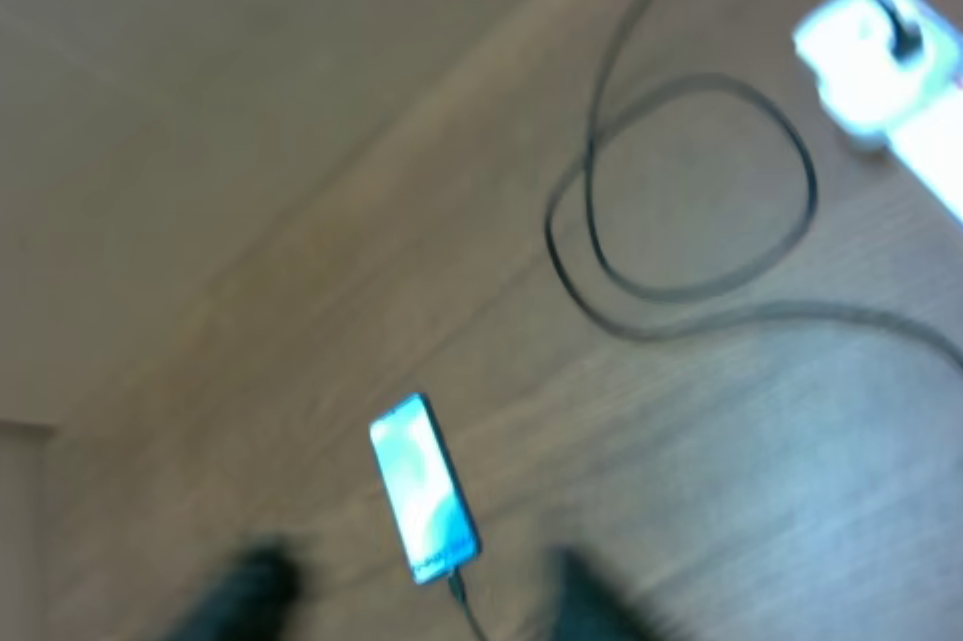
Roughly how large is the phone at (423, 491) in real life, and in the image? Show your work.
Actual size ≈ 15.7 cm
Edge pixels: (396, 408), (449, 570)
Size in the image = √((449 − 396)² + (570 − 408)²) = 170 px
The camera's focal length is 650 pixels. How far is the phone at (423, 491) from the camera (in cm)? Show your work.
Distance from the camera = focal length × actual size ÷ size in the image = 650 × 15.7 ÷ 170 = 60.0 cm
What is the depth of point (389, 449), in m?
0.631
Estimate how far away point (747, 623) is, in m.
0.416
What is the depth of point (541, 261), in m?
0.576
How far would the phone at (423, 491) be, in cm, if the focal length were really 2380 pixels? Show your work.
Distance from the camera = focal length × actual size ÷ size in the image = 2380 × 15.7 ÷ 170 = 219.8 cm
